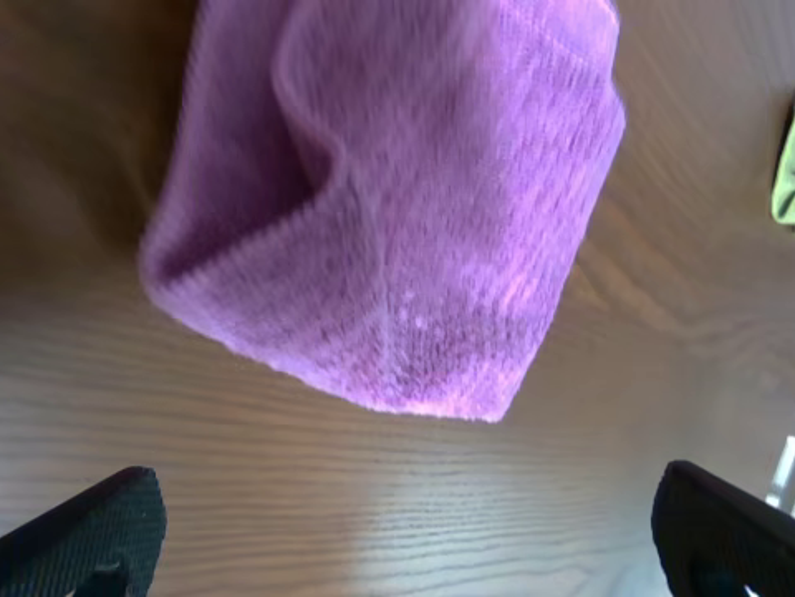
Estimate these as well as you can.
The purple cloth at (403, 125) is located 4 inches from the end effector's fingertips.
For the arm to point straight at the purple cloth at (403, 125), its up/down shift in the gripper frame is 2 inches up.
